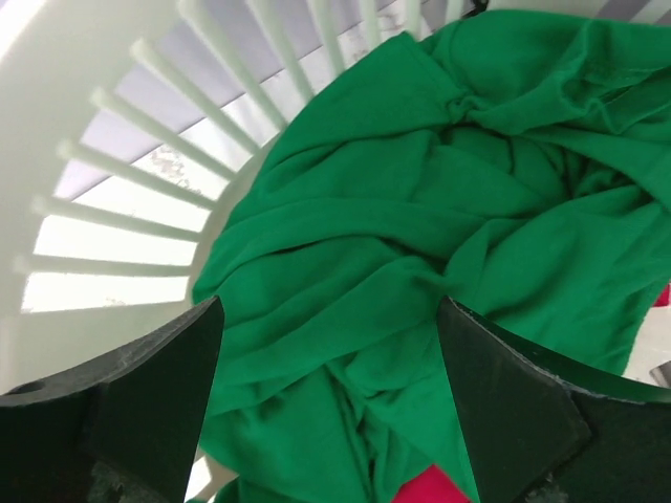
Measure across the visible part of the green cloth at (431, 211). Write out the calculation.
Real size ≈ 21.8 cm
Opposite edges: (431, 36), (431, 462)
Size in pixels = 462 − 36 = 426 px
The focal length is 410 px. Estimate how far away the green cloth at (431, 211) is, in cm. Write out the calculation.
Depth = focal length × real size ÷ size in pixels = 410 × 21.8 ÷ 426 = 21.0 cm
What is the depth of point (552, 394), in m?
0.07
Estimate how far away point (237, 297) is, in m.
0.19
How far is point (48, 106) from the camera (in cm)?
13.2
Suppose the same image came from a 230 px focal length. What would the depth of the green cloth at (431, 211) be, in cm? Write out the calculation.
Depth = focal length × real size ÷ size in pixels = 230 × 21.8 ÷ 426 = 11.8 cm
